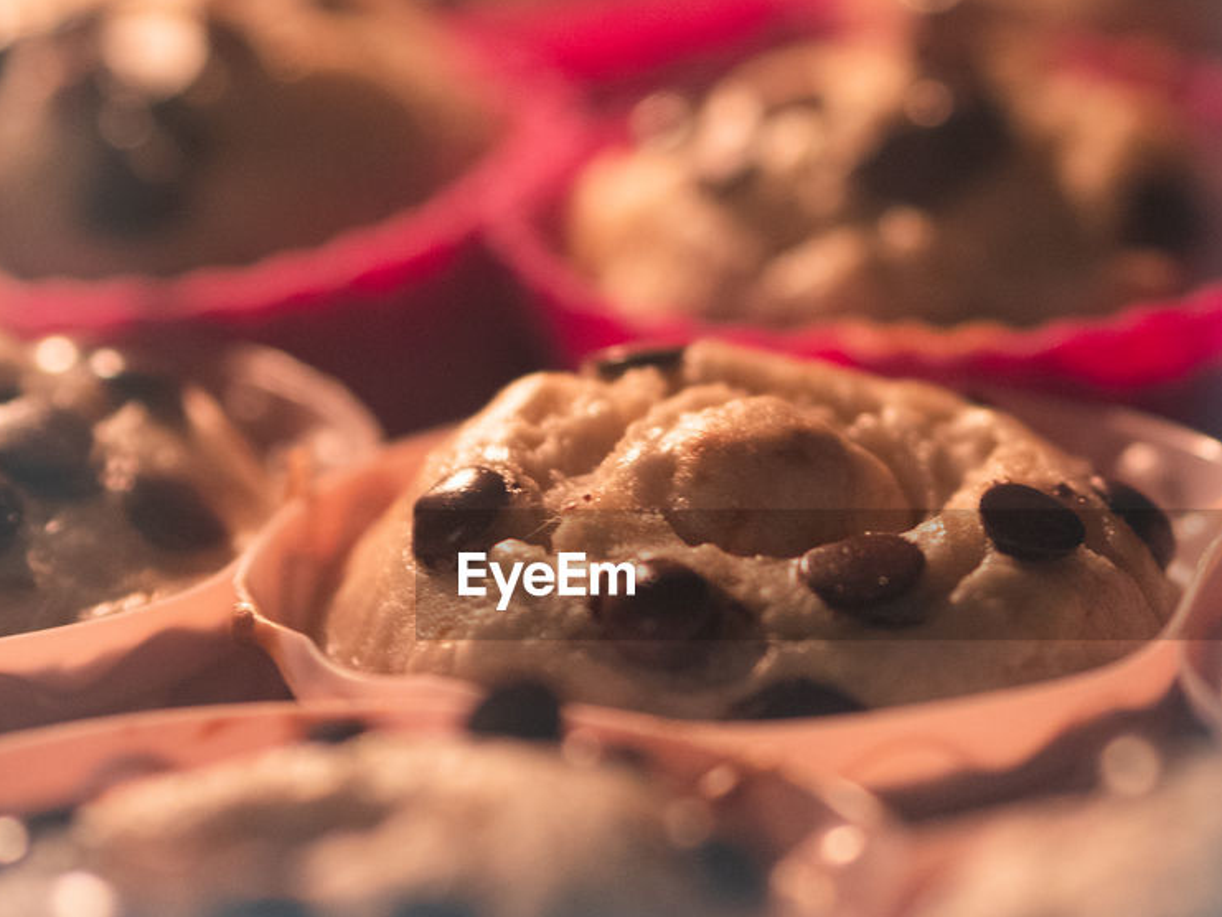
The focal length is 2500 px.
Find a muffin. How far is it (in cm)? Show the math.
Position in the image: (749, 545)
Edge pixels: (357, 545), (1168, 545)
Apparent size = 1168 − 357 = 811 px
Physical size ≈ 5.6 cm
Depth = focal length × physical size ÷ apparent size = 2500 × 5.6 ÷ 811 = 17.3 cm
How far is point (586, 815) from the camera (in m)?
0.15
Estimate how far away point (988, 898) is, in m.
0.14
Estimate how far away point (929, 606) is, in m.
0.17
